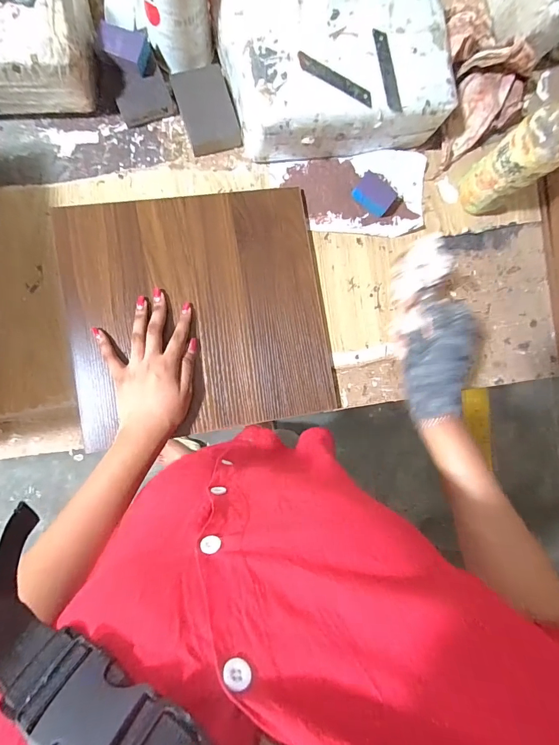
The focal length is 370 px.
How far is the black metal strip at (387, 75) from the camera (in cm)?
44.7
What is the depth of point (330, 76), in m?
0.43
